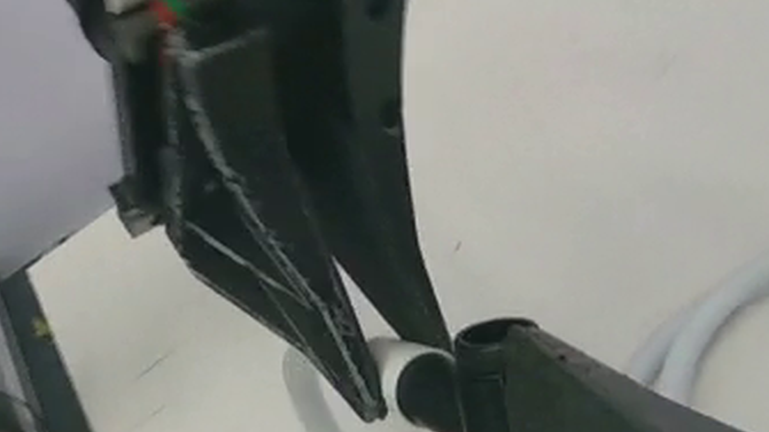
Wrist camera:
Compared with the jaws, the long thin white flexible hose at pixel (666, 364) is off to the right.
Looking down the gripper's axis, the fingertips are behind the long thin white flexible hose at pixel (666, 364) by six inches.
